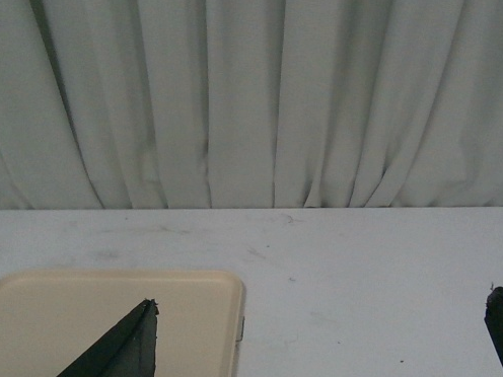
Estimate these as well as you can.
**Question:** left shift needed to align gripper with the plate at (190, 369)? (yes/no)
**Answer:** yes

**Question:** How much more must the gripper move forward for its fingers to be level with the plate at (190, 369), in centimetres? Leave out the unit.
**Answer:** 18.4

